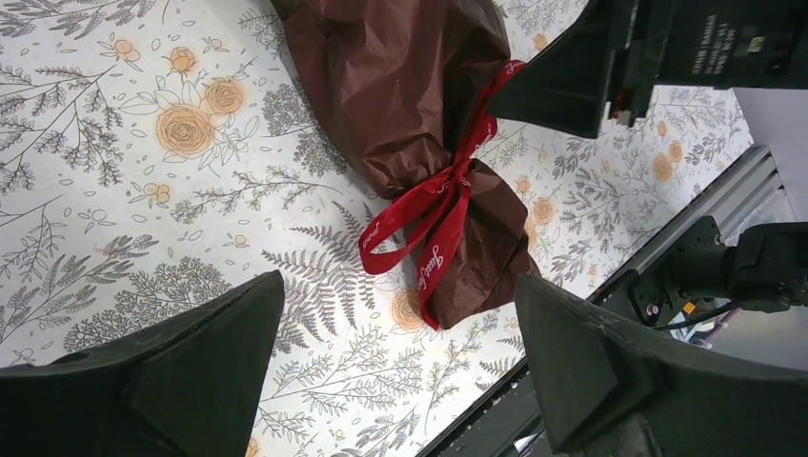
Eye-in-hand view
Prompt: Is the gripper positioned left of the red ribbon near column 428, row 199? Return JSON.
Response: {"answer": true}

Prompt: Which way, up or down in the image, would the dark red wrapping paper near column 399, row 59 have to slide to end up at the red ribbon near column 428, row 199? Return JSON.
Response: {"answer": "down"}

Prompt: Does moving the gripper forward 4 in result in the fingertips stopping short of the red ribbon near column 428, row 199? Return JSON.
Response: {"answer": true}

